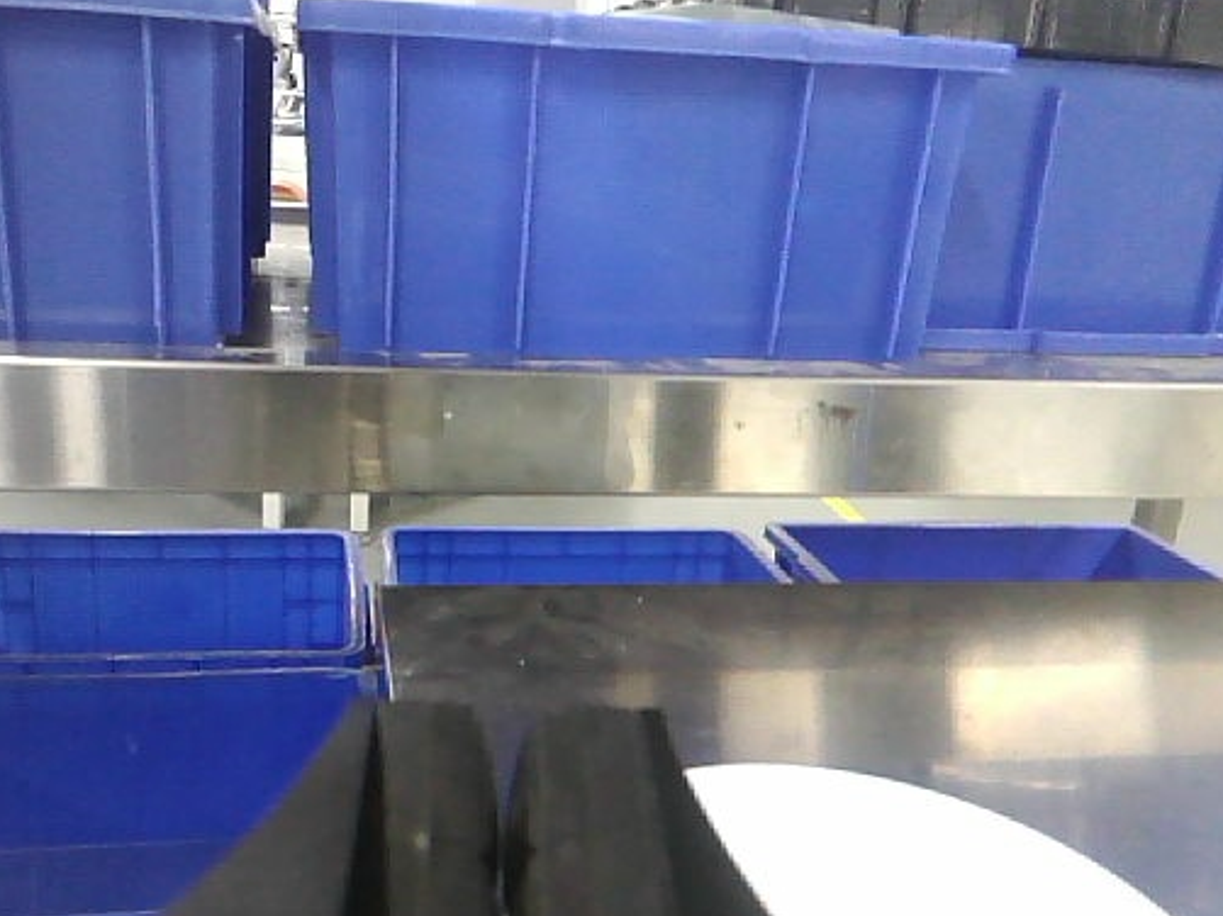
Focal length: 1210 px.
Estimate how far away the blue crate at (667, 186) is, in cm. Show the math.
Real size ≈ 32.8 cm
Opposite edges: (312, 174), (949, 196)
Size in the image = √((949 − 312)² + (196 − 174)²) = 637 px
Depth = focal length × real size / size in the image = 1210 × 32.8 / 637 = 62.3 cm
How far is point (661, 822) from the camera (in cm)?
9.5
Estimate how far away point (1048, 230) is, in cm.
74.1
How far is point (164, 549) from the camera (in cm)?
130.8
